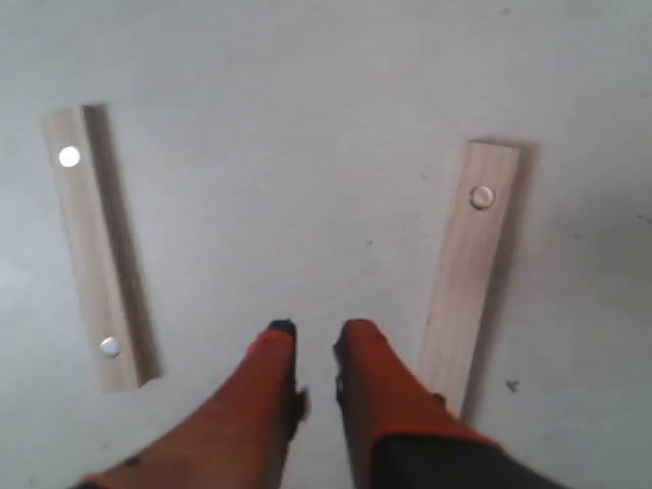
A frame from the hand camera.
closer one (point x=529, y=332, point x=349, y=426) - Point x=349, y=426.
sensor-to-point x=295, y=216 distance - 187 millimetres.
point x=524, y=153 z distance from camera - 171 millimetres.
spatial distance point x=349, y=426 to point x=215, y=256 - 103 millimetres.
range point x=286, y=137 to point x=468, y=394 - 115 millimetres.
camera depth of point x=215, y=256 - 194 millimetres.
